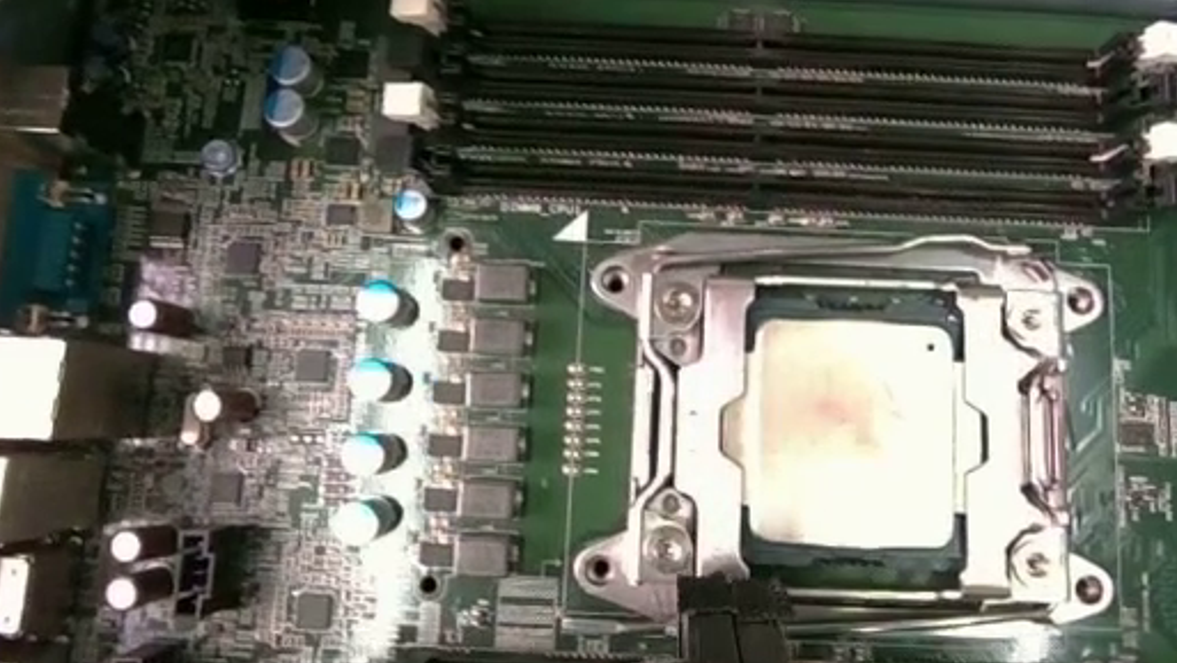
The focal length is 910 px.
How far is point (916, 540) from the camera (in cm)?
16.8
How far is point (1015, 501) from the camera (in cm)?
17.0
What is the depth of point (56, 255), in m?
0.17
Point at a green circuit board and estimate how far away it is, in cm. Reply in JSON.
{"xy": [244, 276], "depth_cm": 18.1}
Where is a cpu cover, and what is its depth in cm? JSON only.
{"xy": [1019, 471], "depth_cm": 17.1}
